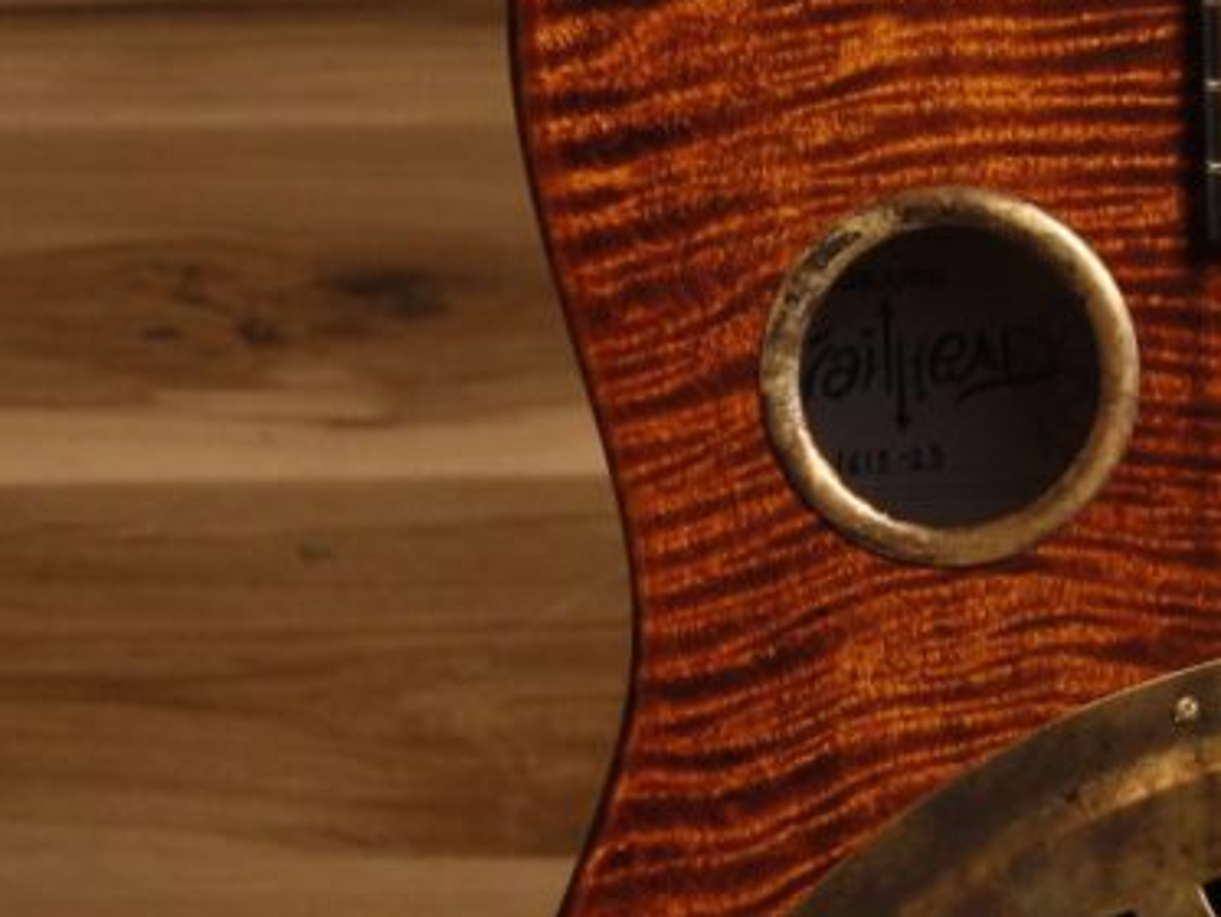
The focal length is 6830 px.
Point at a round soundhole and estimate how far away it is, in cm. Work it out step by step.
Position in the image: (947, 374)
Opposite edges: (774, 450), (1124, 299)
Size in pixels = sqrt((1124 - 774)^2 + (450 - 299)^2) = 381 px
Real size: about 5.9 cm
Distance from the camera = focal length * real size / size in pixels = 6830 * 5.9 / 381 = 105.8 cm
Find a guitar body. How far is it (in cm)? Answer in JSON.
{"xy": [790, 695], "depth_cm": 104.5}
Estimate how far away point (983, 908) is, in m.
1.035
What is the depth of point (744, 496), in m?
1.050
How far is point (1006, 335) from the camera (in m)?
1.068
